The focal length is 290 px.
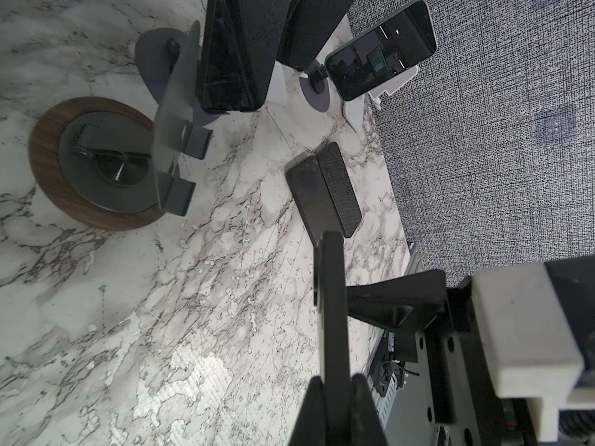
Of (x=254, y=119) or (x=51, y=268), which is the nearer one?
(x=51, y=268)

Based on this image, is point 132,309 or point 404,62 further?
point 404,62

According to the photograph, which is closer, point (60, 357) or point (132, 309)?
point (60, 357)

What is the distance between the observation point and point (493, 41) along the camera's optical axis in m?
0.526

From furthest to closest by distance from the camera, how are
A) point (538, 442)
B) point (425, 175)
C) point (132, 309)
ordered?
point (425, 175), point (132, 309), point (538, 442)

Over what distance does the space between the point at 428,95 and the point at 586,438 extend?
0.645 meters

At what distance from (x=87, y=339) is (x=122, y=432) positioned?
2.75 inches

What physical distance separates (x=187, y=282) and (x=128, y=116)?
0.136 m

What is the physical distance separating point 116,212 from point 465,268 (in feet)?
2.636

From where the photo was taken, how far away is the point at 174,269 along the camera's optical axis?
26.6 centimetres

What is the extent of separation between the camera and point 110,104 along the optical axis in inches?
9.44

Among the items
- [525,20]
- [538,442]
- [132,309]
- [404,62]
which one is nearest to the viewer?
[538,442]

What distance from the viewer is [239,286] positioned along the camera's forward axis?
12.42 inches

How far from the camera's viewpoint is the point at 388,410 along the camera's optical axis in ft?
1.757

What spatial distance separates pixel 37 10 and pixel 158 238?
0.526 ft

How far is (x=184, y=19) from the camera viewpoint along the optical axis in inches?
11.91

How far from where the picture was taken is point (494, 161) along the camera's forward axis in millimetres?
607

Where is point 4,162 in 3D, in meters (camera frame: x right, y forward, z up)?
(-0.174, 0.198, 0.034)

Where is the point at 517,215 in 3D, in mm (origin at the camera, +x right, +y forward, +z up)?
(525, 625, 16)

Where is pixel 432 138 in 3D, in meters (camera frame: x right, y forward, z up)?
(0.328, 0.660, 0.189)

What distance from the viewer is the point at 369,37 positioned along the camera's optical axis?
0.377 meters

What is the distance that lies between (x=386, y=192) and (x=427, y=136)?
16.5 centimetres

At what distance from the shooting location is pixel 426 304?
0.515 feet
